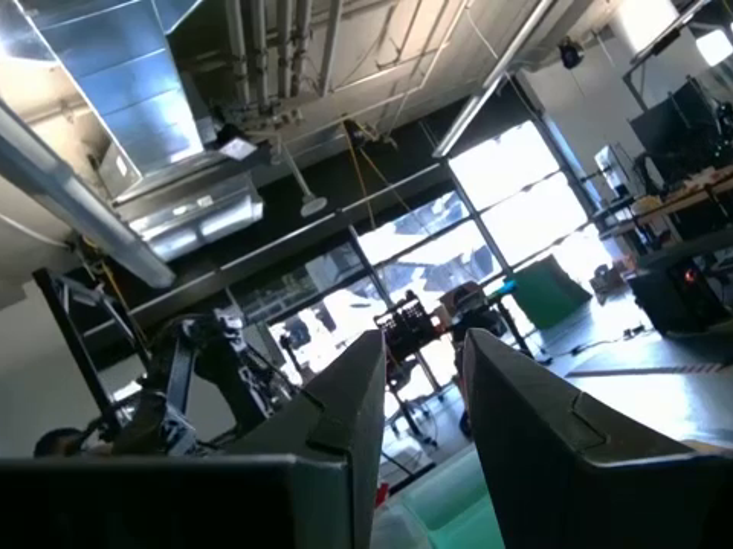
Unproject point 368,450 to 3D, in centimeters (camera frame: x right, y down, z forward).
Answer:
(0.0, 2.6, 7.3)

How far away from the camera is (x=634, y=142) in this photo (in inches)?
150.92

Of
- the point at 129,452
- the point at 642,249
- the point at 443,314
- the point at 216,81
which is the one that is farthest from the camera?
the point at 443,314

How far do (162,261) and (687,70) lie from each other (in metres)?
4.049

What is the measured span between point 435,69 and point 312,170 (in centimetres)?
140.4

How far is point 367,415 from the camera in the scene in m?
0.071

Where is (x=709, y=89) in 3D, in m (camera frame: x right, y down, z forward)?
(2.235, -1.210, 3.114)

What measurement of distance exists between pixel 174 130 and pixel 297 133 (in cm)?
131.7

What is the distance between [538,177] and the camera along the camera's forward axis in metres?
4.505

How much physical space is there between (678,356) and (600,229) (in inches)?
58.77

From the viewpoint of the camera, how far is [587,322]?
4131mm

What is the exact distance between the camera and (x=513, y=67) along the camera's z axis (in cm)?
432.2

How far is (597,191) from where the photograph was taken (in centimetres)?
411.1

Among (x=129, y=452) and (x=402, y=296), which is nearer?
(x=129, y=452)

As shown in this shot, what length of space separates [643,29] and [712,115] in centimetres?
104.5

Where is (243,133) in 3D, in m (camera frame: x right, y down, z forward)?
(-0.794, -0.919, 3.269)

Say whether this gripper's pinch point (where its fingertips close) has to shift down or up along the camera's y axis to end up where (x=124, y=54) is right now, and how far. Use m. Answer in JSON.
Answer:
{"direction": "up", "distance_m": 0.894}

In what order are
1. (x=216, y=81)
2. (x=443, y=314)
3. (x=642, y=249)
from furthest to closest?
(x=443, y=314) → (x=642, y=249) → (x=216, y=81)

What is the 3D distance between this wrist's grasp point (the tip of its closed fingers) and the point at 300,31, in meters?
3.033

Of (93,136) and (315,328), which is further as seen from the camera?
(315,328)

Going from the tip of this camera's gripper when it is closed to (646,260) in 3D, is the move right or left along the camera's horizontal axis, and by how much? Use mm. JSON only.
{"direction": "right", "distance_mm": 1917}

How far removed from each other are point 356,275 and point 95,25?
9.676ft

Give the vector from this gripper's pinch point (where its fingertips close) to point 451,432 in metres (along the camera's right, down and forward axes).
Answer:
(0.581, 1.086, 3.346)

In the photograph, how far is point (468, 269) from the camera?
4497mm

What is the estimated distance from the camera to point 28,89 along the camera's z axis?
99.94 inches

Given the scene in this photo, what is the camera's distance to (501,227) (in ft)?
14.716
